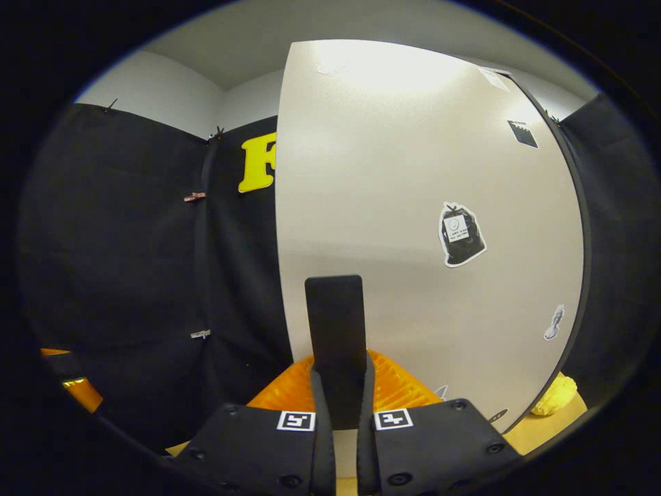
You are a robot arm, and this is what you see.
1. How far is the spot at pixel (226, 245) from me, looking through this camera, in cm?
75.8 cm.
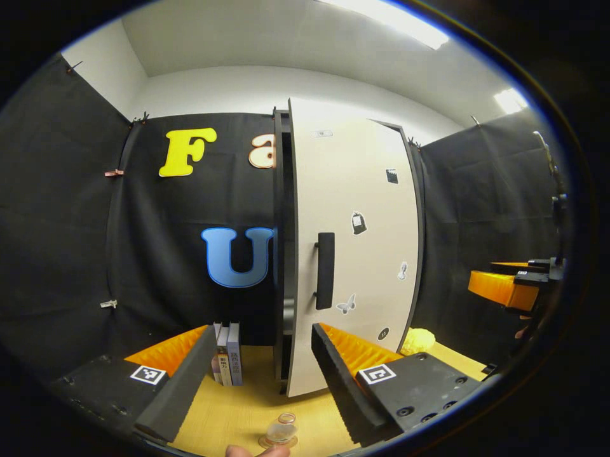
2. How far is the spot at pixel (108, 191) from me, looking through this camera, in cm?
59.2 cm.
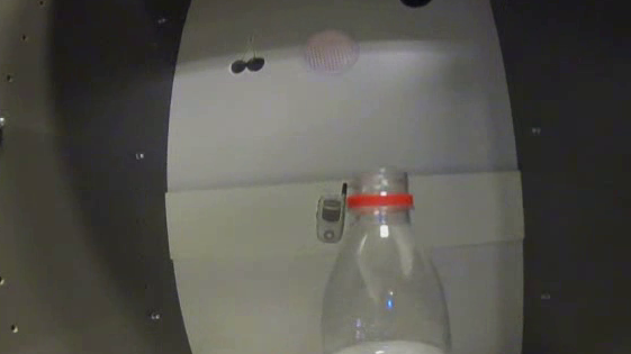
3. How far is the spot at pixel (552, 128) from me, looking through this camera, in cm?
23.5 cm.
